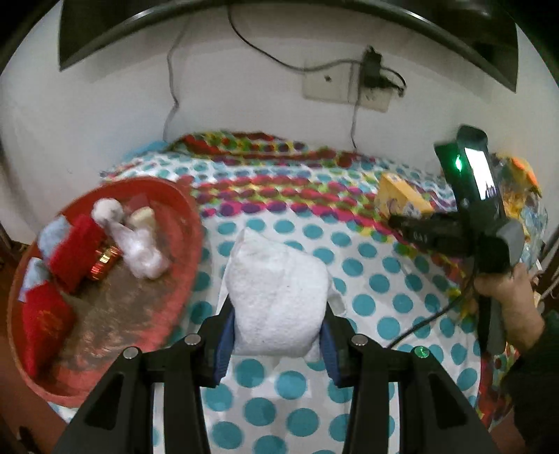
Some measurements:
| point (438,297) vs point (298,80) farther | Point (298,80). |
| point (440,177) depth from viewpoint | 39 cm. |
| farther of point (230,248) and point (133,310) | Point (230,248). |
